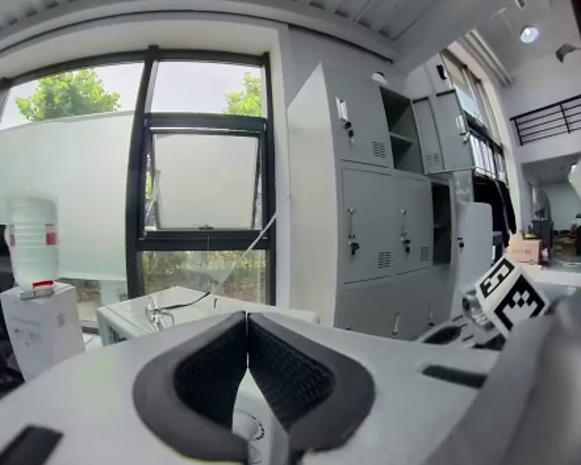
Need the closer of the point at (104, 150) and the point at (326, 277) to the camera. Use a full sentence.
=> Between the point at (104, 150) and the point at (326, 277), the one that comes first in depth is the point at (326, 277).
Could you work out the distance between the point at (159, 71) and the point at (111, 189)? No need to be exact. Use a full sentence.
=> Going straight from the point at (159, 71) to the point at (111, 189) covers 103 centimeters.
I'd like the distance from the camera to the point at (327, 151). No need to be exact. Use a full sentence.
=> The distance between the lens and the point at (327, 151) is 73 centimeters.
